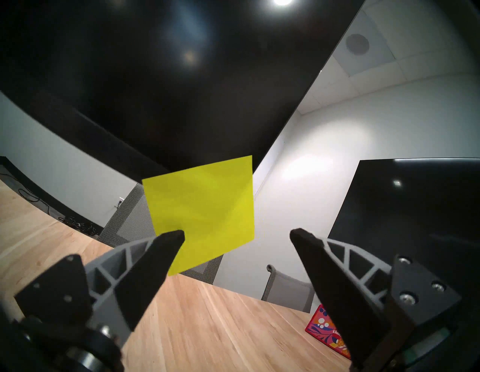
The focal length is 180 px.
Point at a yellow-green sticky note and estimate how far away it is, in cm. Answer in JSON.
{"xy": [205, 202], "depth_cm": 12.2}
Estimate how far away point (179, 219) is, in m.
0.114
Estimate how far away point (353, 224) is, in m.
1.172
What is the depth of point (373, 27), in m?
1.247
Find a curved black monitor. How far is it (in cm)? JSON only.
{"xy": [169, 85], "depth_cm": 8.7}
